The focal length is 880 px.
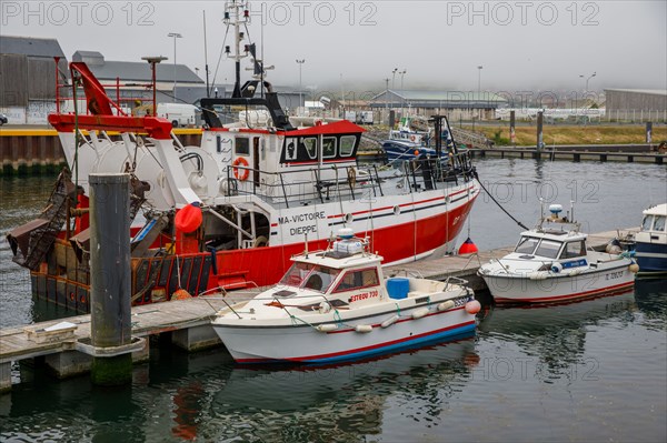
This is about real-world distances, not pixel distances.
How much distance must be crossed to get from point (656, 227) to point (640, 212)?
730 inches

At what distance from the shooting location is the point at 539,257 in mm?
24297

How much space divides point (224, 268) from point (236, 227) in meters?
1.36

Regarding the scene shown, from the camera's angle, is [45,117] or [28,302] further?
[45,117]

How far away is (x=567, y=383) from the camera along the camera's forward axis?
58.7ft

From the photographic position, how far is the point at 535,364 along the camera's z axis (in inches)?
757

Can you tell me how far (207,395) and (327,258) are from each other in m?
3.97

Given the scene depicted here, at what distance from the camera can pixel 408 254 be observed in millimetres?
26672

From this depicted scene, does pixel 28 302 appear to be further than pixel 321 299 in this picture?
Yes

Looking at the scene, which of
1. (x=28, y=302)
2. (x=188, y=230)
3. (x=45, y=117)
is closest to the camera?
(x=188, y=230)

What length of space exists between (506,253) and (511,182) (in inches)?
1305

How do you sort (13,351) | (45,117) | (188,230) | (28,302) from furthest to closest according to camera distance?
(45,117), (28,302), (188,230), (13,351)

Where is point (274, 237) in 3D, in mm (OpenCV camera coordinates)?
(-1567, 410, 23094)

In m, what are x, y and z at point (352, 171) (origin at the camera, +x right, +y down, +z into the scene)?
(0.57, -1.46, 25.58)

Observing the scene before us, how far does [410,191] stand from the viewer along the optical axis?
26.2 metres

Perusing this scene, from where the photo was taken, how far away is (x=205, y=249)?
75.2ft

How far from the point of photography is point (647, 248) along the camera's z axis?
27.1 m

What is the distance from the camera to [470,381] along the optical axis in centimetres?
1808

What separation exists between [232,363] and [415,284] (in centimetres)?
488

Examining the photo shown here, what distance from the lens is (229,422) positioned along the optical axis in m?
15.9

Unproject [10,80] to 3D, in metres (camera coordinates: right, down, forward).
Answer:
(-27.01, -11.81, 73.31)

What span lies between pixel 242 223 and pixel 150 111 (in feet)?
12.7

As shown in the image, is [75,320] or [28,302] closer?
[75,320]
